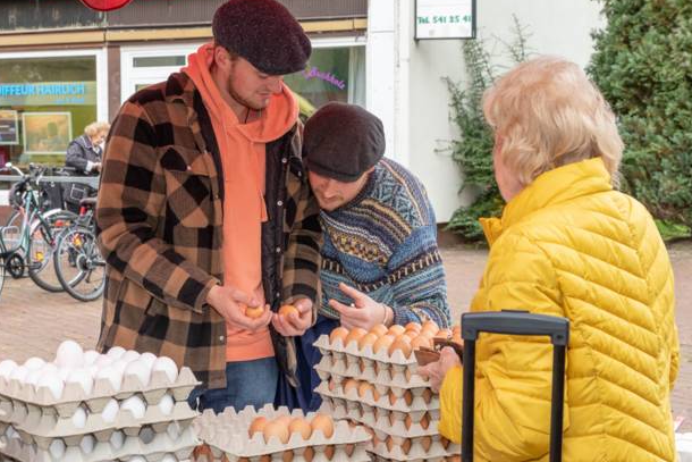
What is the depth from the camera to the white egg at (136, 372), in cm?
276.6
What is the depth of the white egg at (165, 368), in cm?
280.7
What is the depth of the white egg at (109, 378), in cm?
272.1
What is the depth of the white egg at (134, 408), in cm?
273.7
